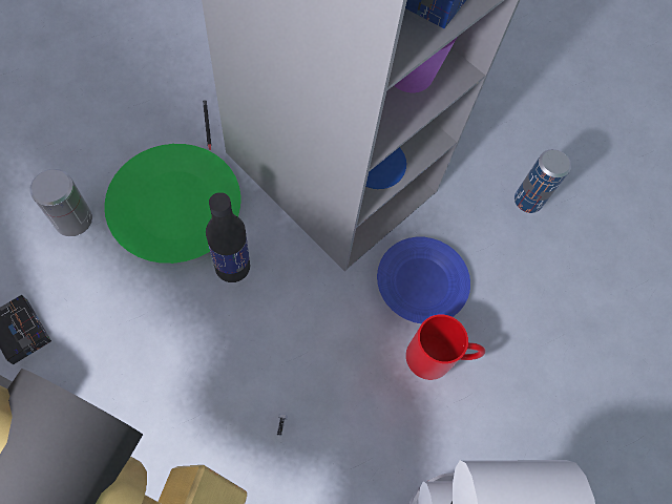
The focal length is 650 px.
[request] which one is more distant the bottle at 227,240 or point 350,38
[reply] bottle at 227,240
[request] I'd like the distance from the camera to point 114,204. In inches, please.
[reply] 44.1
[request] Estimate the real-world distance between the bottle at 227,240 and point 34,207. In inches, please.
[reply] 16.1
